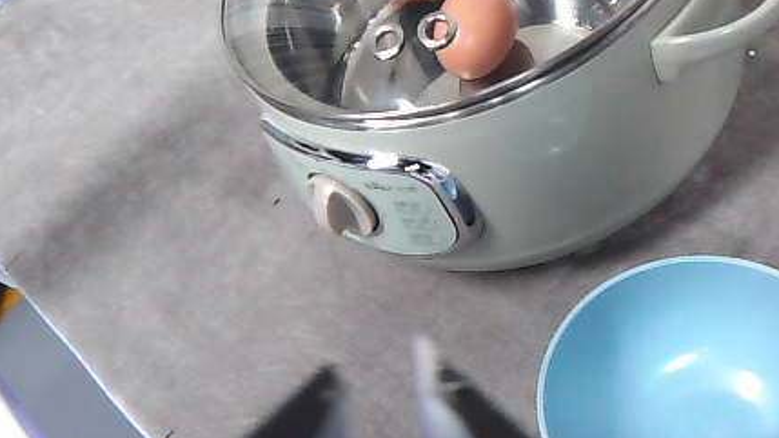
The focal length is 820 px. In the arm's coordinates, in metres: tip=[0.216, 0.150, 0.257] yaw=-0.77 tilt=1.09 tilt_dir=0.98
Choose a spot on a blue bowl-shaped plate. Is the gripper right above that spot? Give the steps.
Blue bowl-shaped plate: at (710, 397)
Spot straight below the gripper: below the image
Error right in the image: about 0.068 m
Error up in the image: about 0.099 m
Image right, in the arm's axes = (cos(yaw), sin(yaw)) = (cos(-0.77), sin(-0.77)) = (0.718, -0.696)
Image up, in the arm's axes = (-sin(yaw), cos(yaw)) = (0.696, 0.718)
Move = error right * image right + error up * image up = 0.068 * (0.718, -0.696) + 0.099 * (0.696, 0.718) = (0.118, 0.024) m
Goal = tip + move = (0.216, 0.150) + (0.118, 0.024) = (0.334, 0.174) m
Length of the move = sqrt(0.118^2 + 0.024^2) = 0.120 m
Lined up (within 0.02 m)? 0.120 >= 0.02, so no
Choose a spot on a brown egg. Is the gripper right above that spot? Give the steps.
Brown egg: at (476, 28)
Spot straight below the gripper: below the image
Error right in the image: about -0.002 m
Error up in the image: about 0.274 m
Image right, in the arm's axes = (cos(yaw), sin(yaw)) = (cos(-0.77), sin(-0.77)) = (0.718, -0.696)
Image up, in the arm's axes = (-sin(yaw), cos(yaw)) = (0.696, 0.718)
Move = error right * image right + error up * image up = -0.002 * (0.718, -0.696) + 0.274 * (0.696, 0.718) = (0.189, 0.198) m
Goal = tip + move = (0.216, 0.150) + (0.189, 0.198) = (0.405, 0.348) m
Length of the move = sqrt(0.189^2 + 0.198^2) = 0.274 m
Lined up (within 0.02 m)? 0.274 >= 0.02, so no
